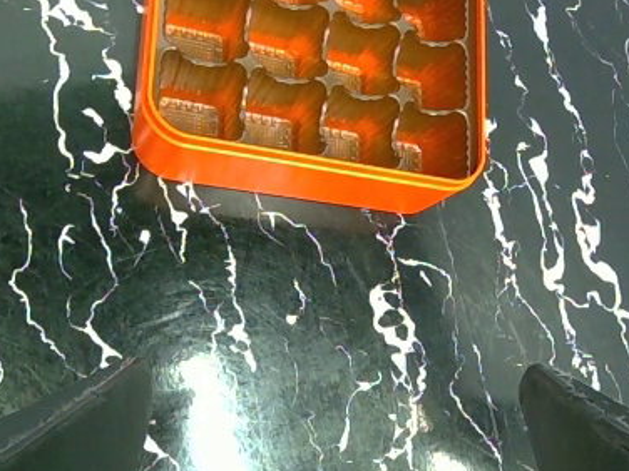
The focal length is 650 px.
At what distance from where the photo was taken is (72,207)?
33.7 cm

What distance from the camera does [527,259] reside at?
42.9 cm

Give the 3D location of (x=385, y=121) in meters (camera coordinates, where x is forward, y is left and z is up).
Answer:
(0.375, -0.041, 0.064)

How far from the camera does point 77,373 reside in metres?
0.320

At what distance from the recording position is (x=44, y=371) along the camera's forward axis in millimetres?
315

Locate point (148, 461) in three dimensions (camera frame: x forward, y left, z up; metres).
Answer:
(0.321, 0.083, -0.114)

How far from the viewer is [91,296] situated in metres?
0.330

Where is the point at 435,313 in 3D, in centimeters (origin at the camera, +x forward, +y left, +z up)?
(39.6, -7.5, -4.8)

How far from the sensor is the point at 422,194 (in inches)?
14.23

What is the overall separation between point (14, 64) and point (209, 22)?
0.102 m

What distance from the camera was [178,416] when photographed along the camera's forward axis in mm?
331

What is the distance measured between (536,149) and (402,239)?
0.129 m

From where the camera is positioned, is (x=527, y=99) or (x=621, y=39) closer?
(x=527, y=99)

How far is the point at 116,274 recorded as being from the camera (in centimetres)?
33.7

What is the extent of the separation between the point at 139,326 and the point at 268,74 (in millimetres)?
143

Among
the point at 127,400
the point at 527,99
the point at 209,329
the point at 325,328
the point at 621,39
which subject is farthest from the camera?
the point at 621,39

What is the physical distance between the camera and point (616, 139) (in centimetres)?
48.0

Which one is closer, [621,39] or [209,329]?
[209,329]

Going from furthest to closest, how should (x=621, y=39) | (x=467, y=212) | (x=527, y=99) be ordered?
1. (x=621, y=39)
2. (x=527, y=99)
3. (x=467, y=212)

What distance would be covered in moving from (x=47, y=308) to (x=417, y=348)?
0.205 meters

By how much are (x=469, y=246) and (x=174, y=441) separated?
0.215 meters

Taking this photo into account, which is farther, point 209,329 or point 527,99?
point 527,99

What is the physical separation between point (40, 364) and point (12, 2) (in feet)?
0.610
